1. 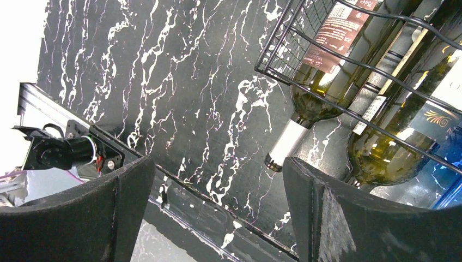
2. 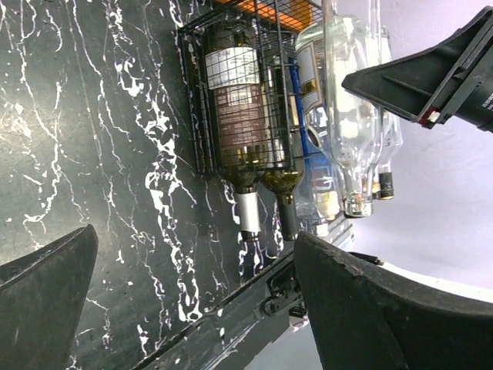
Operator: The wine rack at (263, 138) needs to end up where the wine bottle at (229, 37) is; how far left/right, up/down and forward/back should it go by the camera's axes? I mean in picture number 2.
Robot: Left by 4.6cm, up by 12.5cm, back by 1.5cm.
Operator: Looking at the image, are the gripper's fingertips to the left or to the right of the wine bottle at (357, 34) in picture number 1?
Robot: Left.
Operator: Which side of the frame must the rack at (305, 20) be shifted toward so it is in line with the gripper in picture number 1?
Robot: Left.
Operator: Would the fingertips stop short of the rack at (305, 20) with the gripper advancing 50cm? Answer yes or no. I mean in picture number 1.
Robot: No.
